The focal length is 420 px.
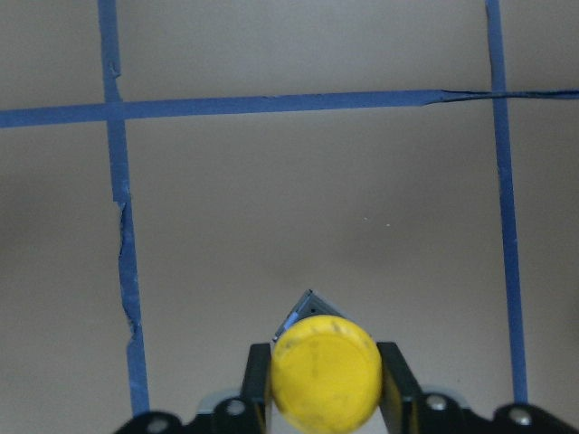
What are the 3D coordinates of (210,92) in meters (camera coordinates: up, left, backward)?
(0.074, 0.047, -0.248)

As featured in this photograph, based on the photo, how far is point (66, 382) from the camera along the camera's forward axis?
0.786ft

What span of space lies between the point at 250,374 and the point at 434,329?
173 mm

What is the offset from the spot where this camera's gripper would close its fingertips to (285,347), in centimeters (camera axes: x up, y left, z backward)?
(1.5, 1.4, 2.2)

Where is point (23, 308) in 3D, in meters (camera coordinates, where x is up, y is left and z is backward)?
(-0.051, 0.150, -0.236)

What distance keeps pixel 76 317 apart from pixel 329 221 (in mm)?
158

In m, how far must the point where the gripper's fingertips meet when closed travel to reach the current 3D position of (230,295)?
0.104

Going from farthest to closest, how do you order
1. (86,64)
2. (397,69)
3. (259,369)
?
(397,69) → (86,64) → (259,369)

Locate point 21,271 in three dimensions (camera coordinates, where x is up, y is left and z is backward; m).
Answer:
(-0.030, 0.152, -0.236)

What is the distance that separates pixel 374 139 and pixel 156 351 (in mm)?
183

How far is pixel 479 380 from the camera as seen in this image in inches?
10.78

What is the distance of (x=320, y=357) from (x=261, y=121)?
158mm

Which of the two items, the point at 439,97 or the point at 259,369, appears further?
the point at 439,97

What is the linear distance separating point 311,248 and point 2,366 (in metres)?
0.188

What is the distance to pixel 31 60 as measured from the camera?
0.771 ft

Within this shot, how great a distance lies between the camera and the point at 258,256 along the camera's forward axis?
0.253 meters

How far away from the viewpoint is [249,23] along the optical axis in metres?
0.251

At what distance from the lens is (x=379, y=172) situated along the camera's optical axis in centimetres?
26.2

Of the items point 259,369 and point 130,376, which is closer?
point 259,369

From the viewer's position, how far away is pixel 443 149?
267mm

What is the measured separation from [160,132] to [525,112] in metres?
0.231

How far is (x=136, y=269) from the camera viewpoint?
9.60 inches

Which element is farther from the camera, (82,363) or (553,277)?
(553,277)

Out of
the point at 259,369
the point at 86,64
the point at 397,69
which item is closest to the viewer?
the point at 259,369

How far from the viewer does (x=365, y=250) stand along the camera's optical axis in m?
0.262

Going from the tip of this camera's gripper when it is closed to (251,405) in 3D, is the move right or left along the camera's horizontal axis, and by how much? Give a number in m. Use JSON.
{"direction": "left", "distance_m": 0.023}

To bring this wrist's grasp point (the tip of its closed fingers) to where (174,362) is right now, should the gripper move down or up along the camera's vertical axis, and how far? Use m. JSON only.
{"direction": "down", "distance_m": 0.027}
